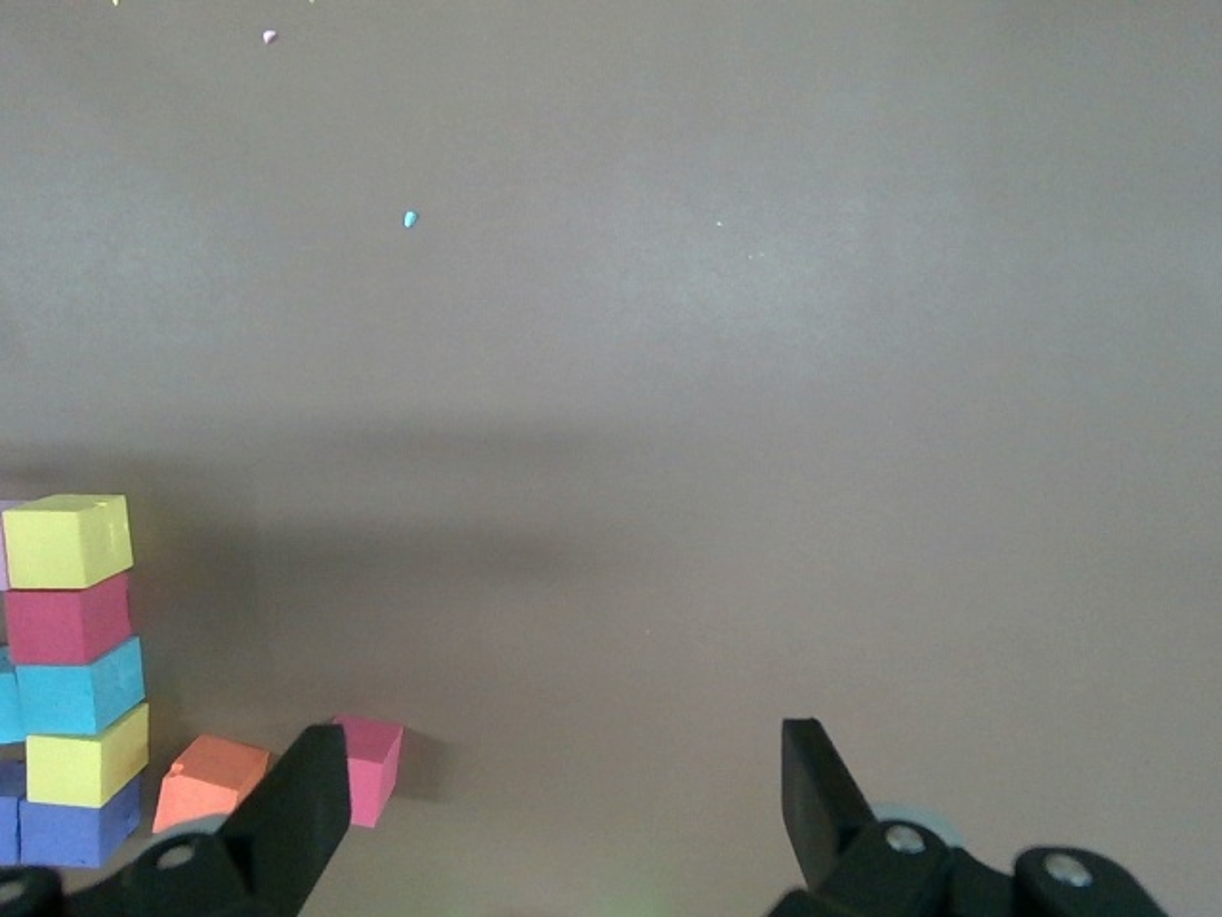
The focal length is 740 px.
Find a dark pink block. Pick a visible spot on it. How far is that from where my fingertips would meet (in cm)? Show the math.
Where the fingertips would meet: at (566, 730), depth ≈ 16.4 cm
Dark pink block: at (58, 625), depth ≈ 57.5 cm
Forward = object depth − fingertip depth = 57.5 − 16.4 = 41.1 cm
Right of the fingertips ≈ -42.7 cm
Down from the fingertips ≈ 6.9 cm
Total distance = √(forward² + right² + down²) = √(41.1² + (-42.7)² + 6.9²) = 59.7 cm
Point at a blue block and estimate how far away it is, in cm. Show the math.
Position in the image: (65, 698)
Edges: (76, 665), (93, 733)
Size in the image = √((93 − 76)² + (733 − 665)²) = 70 px
True size ≈ 5.8 cm
Distance = focal length × true size / size in the image = 740 × 5.8 / 70 = 61.3 cm
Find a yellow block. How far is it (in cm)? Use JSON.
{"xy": [69, 539], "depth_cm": 56.6}
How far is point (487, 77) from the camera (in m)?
0.564
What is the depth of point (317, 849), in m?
0.133
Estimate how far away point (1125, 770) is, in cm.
65.5
